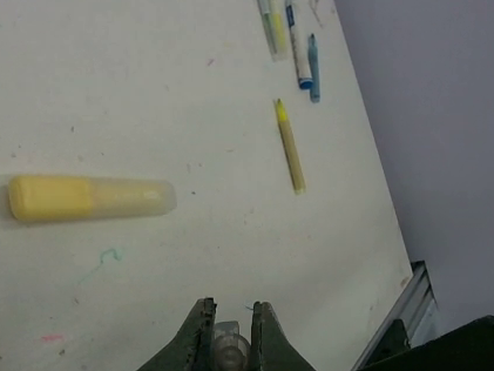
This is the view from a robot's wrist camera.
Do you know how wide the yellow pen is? Approximately 2.5 cm.
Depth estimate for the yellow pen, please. Maybe 26.5 cm.
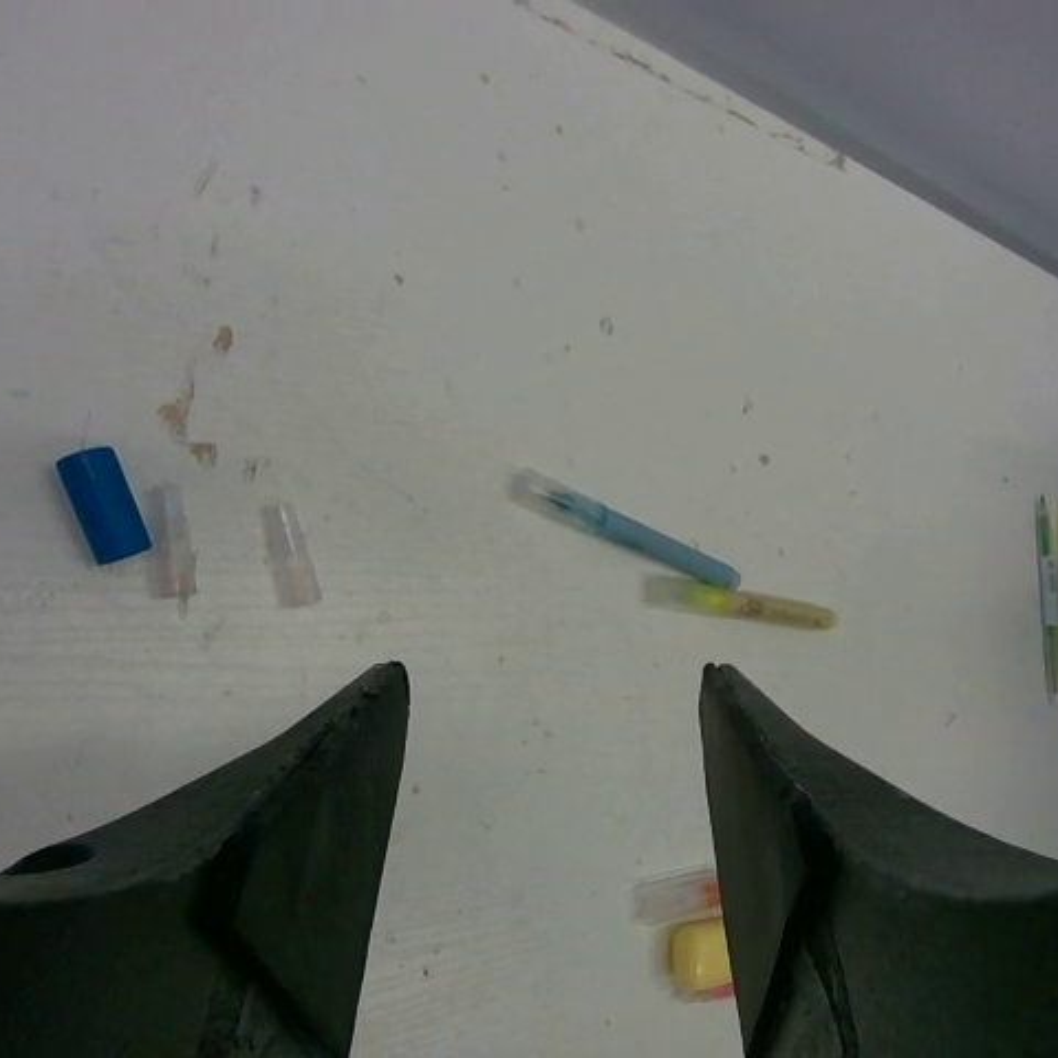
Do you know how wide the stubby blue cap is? Approximately 1.5 cm.
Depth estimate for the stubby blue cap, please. Maybe 23.4 cm.
